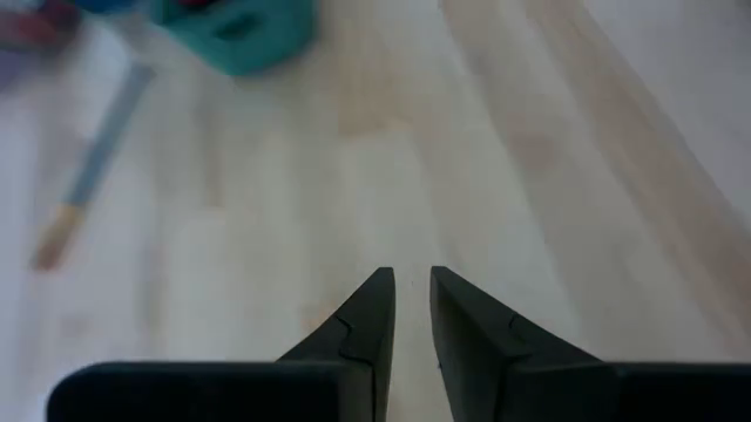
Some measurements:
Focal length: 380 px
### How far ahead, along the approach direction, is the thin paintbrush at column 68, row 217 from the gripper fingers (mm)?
Still 176 millimetres.

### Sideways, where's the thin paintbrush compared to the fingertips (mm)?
Around 251 millimetres to the left.

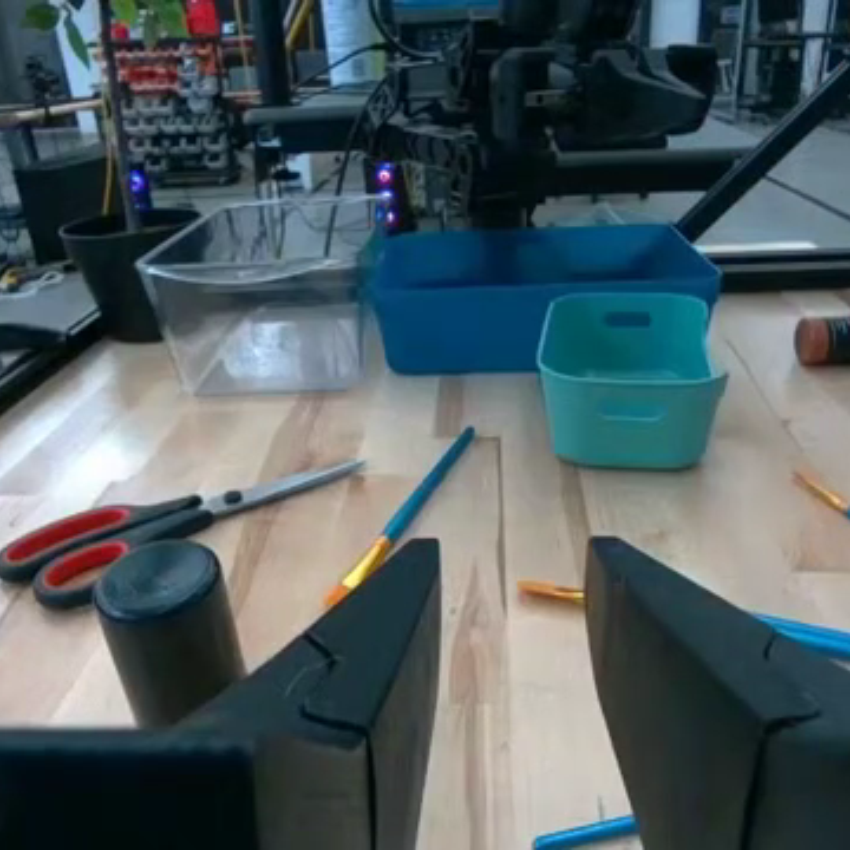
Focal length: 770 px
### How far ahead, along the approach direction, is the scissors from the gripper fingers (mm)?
Still 246 millimetres.

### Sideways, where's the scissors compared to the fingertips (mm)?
Around 193 millimetres to the left.

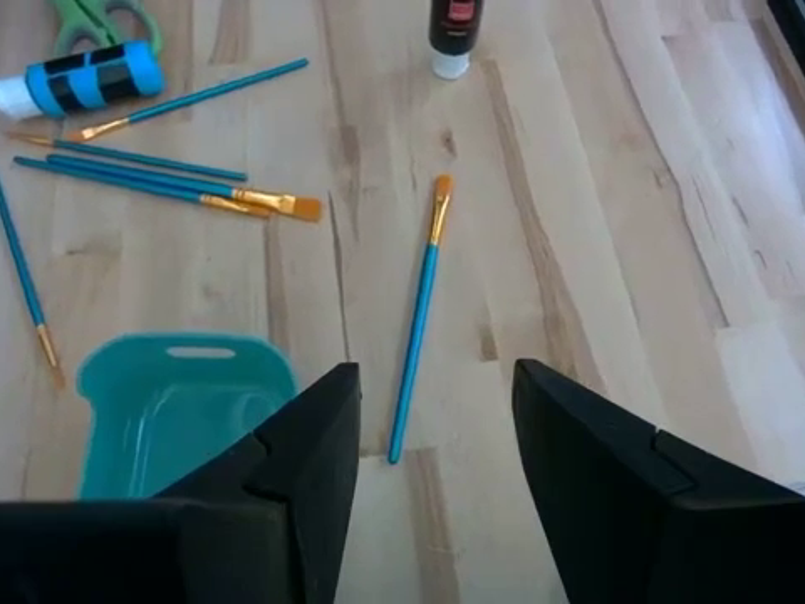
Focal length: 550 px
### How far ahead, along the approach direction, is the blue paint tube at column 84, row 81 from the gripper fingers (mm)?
Still 280 millimetres.

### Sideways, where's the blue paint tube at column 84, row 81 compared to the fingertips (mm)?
Around 213 millimetres to the left.

